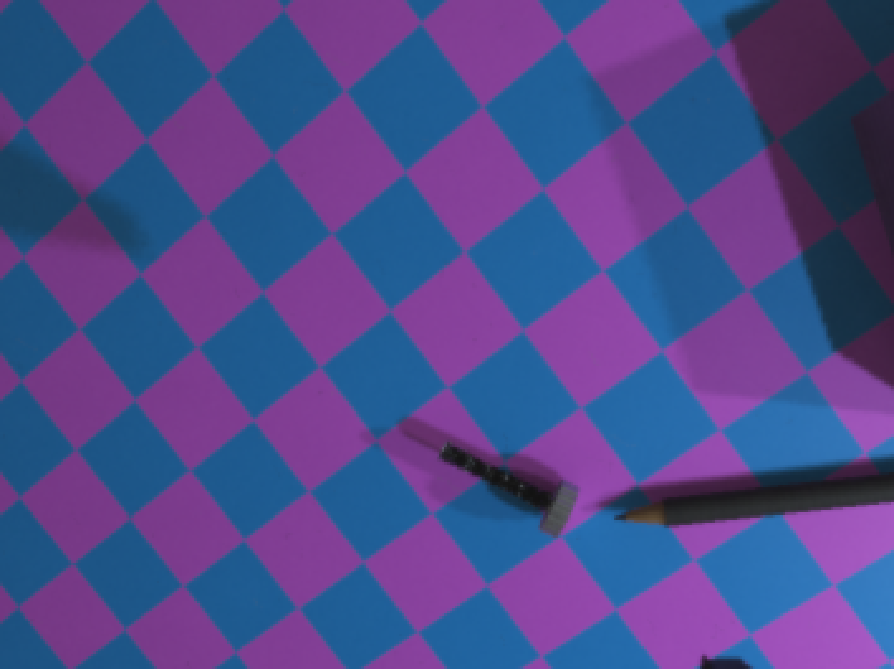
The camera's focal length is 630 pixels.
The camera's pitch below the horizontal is 77°.
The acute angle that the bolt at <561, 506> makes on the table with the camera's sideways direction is 25°.
